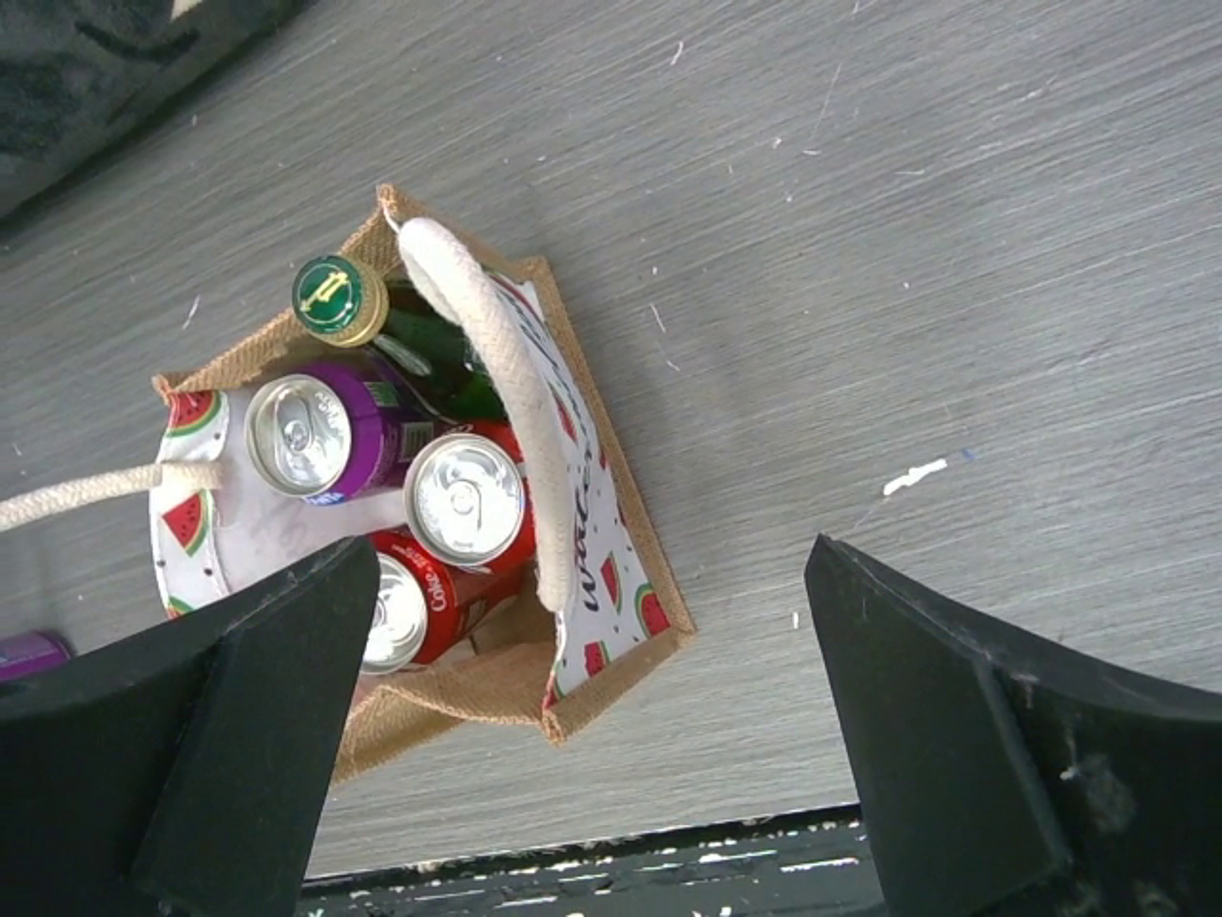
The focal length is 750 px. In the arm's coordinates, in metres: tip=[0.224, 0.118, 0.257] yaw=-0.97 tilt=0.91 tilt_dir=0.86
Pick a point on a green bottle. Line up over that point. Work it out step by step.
Green bottle: pixel (346, 304)
Where the gripper would land: (750, 501)
Gap right in the image: about -0.098 m
Gap up in the image: about 0.068 m
Image right, in the arm's axes = (cos(yaw), sin(yaw)) = (cos(-0.97), sin(-0.97)) = (0.565, -0.825)
Image up, in the arm's axes = (-sin(yaw), cos(yaw)) = (0.825, 0.565)
Move = gap right * image right + gap up * image up = -0.098 * (0.565, -0.825) + 0.068 * (0.825, 0.565) = (0.001, 0.119) m
Goal = tip + move = (0.224, 0.118) + (0.001, 0.119) = (0.225, 0.237) m
Distance to move = sqrt(0.001^2 + 0.119^2) = 0.119 m
Lined up to begin with (within 0.02 m)? 0.119 >= 0.02, so no
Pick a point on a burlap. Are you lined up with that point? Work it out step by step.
Burlap: pixel (499, 686)
Where the gripper would land: (750, 501)
Gap right in the image: about -0.081 m
Gap up in the image: about -0.067 m
Image right, in the arm's axes = (cos(yaw), sin(yaw)) = (cos(-0.97), sin(-0.97)) = (0.565, -0.825)
Image up, in the arm's axes = (-sin(yaw), cos(yaw)) = (0.825, 0.565)
Move = gap right * image right + gap up * image up = -0.081 * (0.565, -0.825) + (-0.067) * (0.825, 0.565) = (-0.101, 0.029) m
Goal = tip + move = (0.224, 0.118) + (-0.101, 0.029) = (0.123, 0.147) m
Distance to move = sqrt((-0.101)^2 + 0.029^2) = 0.105 m
Lined up (within 0.02 m)? 0.105 >= 0.02, so no
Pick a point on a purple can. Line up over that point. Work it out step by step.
Purple can: pixel (337, 430)
Where the gripper would land: (750, 501)
Gap right in the image: about -0.160 m
Gap up in the image: about 0.034 m
Image right, in the arm's axes = (cos(yaw), sin(yaw)) = (cos(-0.97), sin(-0.97)) = (0.565, -0.825)
Image up, in the arm's axes = (-sin(yaw), cos(yaw)) = (0.825, 0.565)
Move = gap right * image right + gap up * image up = -0.160 * (0.565, -0.825) + 0.034 * (0.825, 0.565) = (-0.062, 0.151) m
Goal = tip + move = (0.224, 0.118) + (-0.062, 0.151) = (0.162, 0.269) m
Distance to move = sqrt((-0.062)^2 + 0.151^2) = 0.163 m
Lined up to begin with (within 0.02 m)? 0.163 >= 0.02, so no
